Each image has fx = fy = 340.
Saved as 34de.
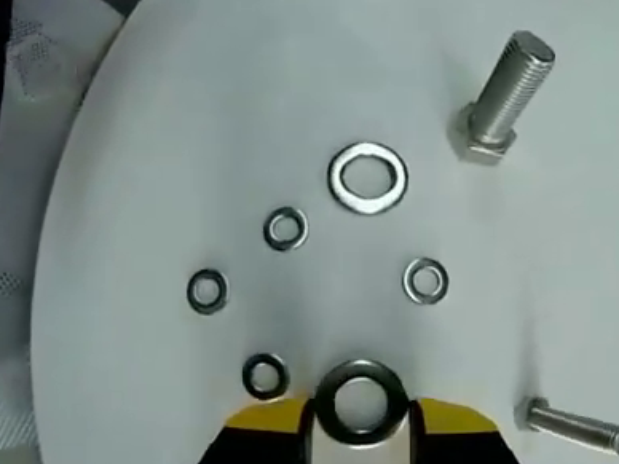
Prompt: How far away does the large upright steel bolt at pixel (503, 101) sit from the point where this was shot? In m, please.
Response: 0.109 m

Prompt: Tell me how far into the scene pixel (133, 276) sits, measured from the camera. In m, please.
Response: 0.140 m

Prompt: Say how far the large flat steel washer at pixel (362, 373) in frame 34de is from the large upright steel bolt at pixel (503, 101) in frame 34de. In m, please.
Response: 0.119 m

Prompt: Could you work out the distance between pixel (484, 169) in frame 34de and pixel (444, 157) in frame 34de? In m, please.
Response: 0.020 m

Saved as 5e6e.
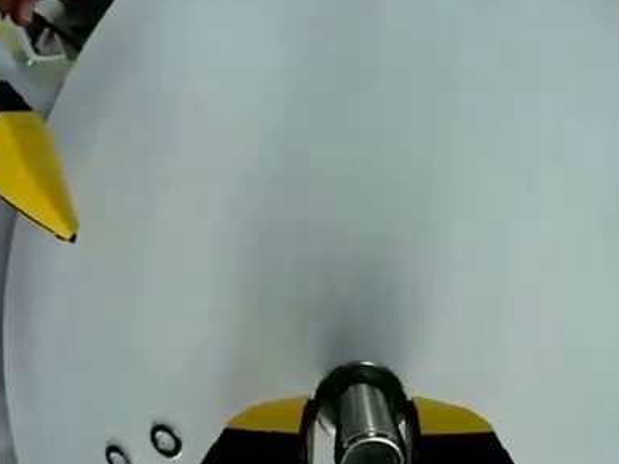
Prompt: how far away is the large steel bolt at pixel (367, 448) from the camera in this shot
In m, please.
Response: 0.069 m

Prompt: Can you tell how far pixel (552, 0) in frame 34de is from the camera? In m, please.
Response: 0.191 m

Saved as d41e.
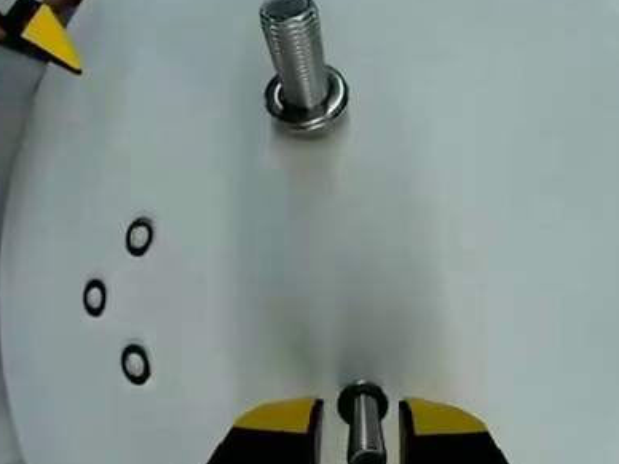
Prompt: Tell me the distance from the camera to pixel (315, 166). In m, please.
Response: 0.151 m

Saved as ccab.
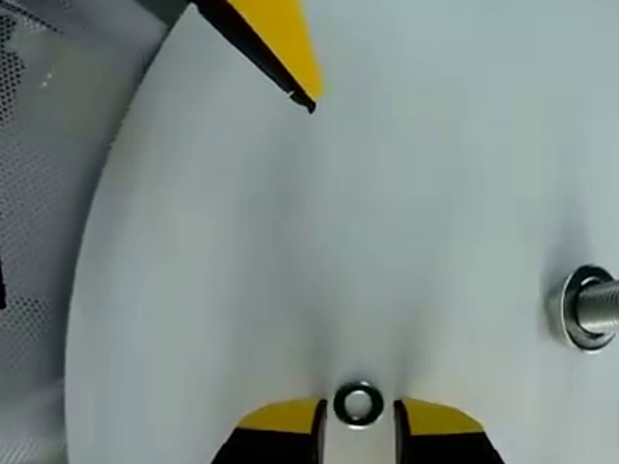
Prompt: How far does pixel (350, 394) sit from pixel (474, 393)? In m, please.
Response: 0.049 m

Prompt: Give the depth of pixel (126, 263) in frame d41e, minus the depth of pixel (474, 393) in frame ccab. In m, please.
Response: 0.046 m

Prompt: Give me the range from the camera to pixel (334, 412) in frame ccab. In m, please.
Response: 0.114 m

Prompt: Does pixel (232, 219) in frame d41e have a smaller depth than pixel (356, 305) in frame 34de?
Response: No

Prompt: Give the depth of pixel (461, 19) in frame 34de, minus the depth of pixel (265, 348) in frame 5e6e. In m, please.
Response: 0.040 m

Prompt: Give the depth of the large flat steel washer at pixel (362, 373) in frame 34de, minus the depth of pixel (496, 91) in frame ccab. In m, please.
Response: -0.023 m

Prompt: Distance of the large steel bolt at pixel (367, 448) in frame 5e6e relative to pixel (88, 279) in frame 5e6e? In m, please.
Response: 0.161 m

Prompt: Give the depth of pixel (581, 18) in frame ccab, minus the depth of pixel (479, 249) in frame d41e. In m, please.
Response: 0.022 m

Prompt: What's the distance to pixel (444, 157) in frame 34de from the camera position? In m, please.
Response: 0.145 m

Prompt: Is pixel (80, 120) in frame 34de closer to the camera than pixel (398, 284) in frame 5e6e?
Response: No

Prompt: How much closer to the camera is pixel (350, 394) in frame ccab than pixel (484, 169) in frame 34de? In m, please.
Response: 0.026 m

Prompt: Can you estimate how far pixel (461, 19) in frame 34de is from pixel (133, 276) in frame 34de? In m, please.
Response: 0.246 m

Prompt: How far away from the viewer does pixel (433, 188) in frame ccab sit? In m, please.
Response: 0.132 m

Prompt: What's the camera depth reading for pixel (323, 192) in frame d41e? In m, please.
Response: 0.147 m

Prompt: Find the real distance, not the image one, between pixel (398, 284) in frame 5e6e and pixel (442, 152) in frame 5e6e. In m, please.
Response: 0.066 m

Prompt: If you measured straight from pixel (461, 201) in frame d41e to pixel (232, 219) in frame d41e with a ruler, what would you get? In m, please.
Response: 0.102 m

